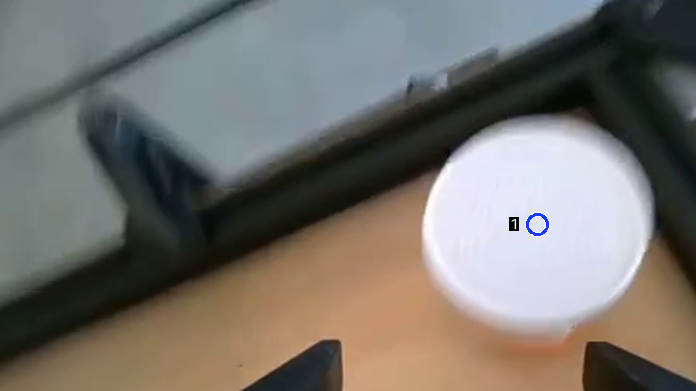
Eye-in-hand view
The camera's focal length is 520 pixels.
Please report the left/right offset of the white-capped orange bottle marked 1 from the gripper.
Right by 0.6 inches
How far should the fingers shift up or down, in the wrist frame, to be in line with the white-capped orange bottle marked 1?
Up by 1.1 inches
